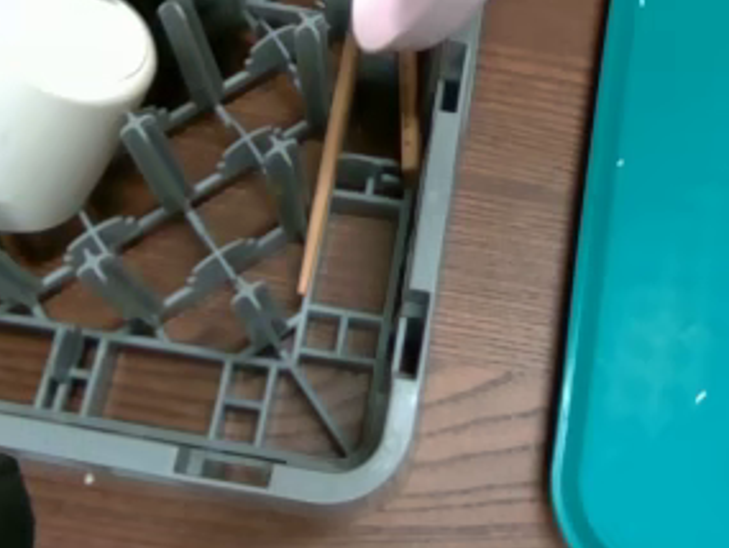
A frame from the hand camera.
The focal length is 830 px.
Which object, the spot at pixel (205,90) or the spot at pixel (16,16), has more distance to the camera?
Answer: spot at pixel (205,90)
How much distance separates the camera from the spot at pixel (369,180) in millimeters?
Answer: 377
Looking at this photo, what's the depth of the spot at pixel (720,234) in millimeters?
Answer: 381
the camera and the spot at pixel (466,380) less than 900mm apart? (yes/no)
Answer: Yes
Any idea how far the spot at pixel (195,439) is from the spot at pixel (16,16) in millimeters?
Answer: 170
